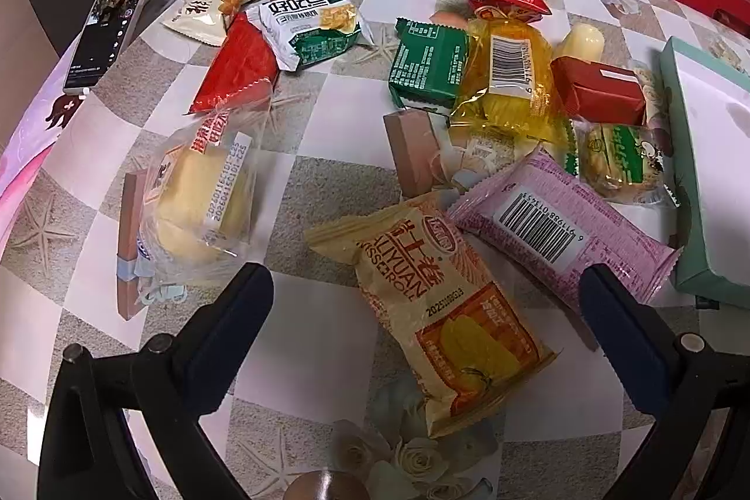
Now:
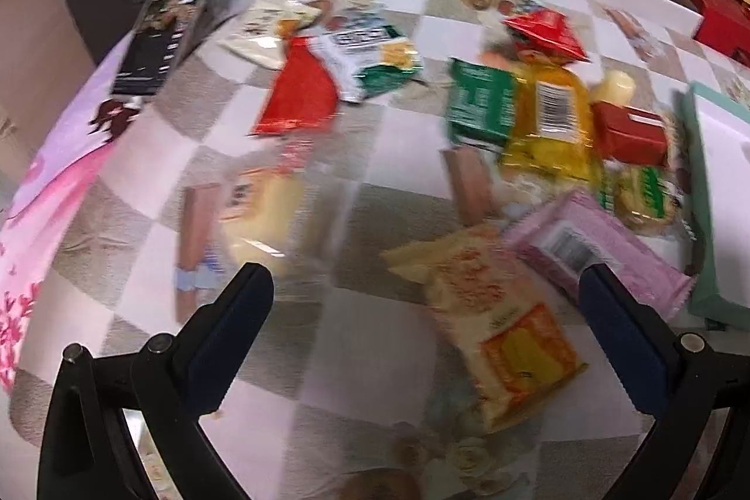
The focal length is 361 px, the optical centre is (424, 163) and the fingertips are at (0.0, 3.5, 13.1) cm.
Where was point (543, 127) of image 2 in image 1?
[495, 82]
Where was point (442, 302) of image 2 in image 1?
[372, 285]
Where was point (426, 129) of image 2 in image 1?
[370, 95]
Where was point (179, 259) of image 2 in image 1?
[120, 249]
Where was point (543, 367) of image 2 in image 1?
[495, 360]
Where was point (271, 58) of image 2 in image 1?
[215, 35]
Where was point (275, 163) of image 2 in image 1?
[193, 138]
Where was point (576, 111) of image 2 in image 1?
[533, 65]
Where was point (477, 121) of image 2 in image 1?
[420, 80]
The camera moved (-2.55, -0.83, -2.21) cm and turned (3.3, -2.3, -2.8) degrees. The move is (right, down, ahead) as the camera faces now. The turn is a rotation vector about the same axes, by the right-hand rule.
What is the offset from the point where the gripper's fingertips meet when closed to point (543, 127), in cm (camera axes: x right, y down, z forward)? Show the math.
Same point in image 1: (495, 82)
Lens distortion: too large to triangulate
Depth by eye ≈ 20.5 cm
Right of the camera ≈ 7.1 cm
Down from the camera ≈ -2.2 cm
From the fingertips = (right, down, depth) − fingertips = (7.1, -2.2, 20.5) − (0.0, 3.5, 13.1) = (7.1, -5.7, 7.4) cm
Would the fingertips close on that exact spot? no
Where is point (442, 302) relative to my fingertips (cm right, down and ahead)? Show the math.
Same point in image 1: (372, 285)
Lens distortion: small
Corrected for the turn = (372, 285) rotated by (-3.3, 2.3, 2.8) degrees = (379, 306)
Parallax in x = 379 − 442 = -63 px
Pixels from centre = 379 − 424 = -45 px
Depth = (focal length × move right − pixels from centre × move ahead) ÷ parallax = (361 × (-2.55) − (-45) × (-2.21)) ÷ (-63) = (-920.55 − 99.45) ÷ (-63) = -1020 ÷ (-63) = 16.2 cm
Right of the camera ≈ 0.9 cm
Down from the camera ≈ 6.6 cm
From the fingertips = (right, down, depth) − fingertips = (0.9, 6.6, 16.2) − (0.0, 3.5, 13.1) = (0.9, 3.1, 3.1) cm
Would the fingertips close on that exact spot? no
